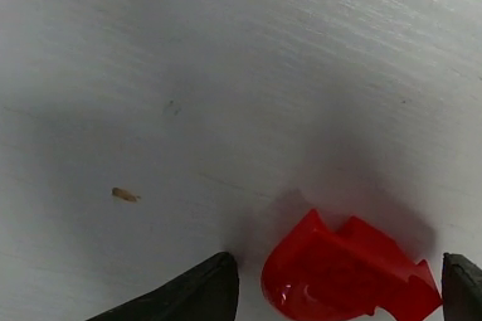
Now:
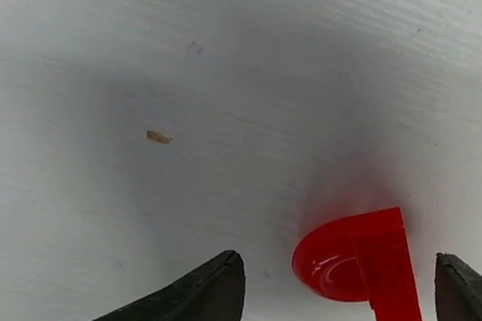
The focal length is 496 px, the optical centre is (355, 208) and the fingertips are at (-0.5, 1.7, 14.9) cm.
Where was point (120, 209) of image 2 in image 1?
[76, 267]
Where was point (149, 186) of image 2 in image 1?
[110, 244]
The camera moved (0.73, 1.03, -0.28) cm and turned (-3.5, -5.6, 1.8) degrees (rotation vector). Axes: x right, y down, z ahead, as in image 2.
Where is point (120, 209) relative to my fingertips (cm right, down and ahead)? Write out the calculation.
In image 1: (76, 267)
Lens distortion: small
Corrected for the turn = (76, 267) rotated by (3.5, 5.6, -1.8) degrees = (139, 242)
Disparity in y = 242 - 209 = 33 px
Pixels from centre = 242 - 208 = 34 px
Depth = (focal length · move down - pixels from centre · move ahead) / disparity = (496 · 1.03 - 34 · (-0.28)) / 33 = (510.88 - (-9.52)) / 33 = 520.4 / 33 = 15.8 cm
Right of the camera = (x - centre x) · depth / focal length = (120 - 355) · 15.8 / 496 = -7.5 cm
Down from the camera = (y - centre y) · depth / focal length = (209 - 208) · 15.8 / 496 = 0.0 cm
From the fingertips = (right, down, depth) - fingertips = (-7.5, 0.0, 15.8) - (-0.5, 1.7, 14.9) = (-7.0, -1.7, 0.9) cm
Would closing now pinch that exact spot? no
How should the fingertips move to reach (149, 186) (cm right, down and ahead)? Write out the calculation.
In image 1: (110, 244)
Lens distortion: small
Corrected for the turn = (110, 244) rotated by (3.5, 5.6, -1.8) degrees = (169, 219)
Disparity in y = 219 - 186 = 33 px
Pixels from centre = 219 - 208 = 11 px
Depth = (focal length · move down - pixels from centre · move ahead) / disparity = (496 · 1.03 - 11 · (-0.28)) / 33 = (510.88 - (-3.08)) / 33 = 513.96 / 33 = 15.6 cm
Right of the camera = (x - centre x) · depth / focal length = (149 - 355) · 15.6 / 496 = -6.5 cm
Down from the camera = (y - centre y) · depth / focal length = (186 - 208) · 15.6 / 496 = -0.7 cm
From the fingertips = (right, down, depth) - fingertips = (-6.5, -0.7, 15.6) - (-0.5, 1.7, 14.9) = (-6.0, -2.4, 0.7) cm
Would closing now pinch that exact spot? no
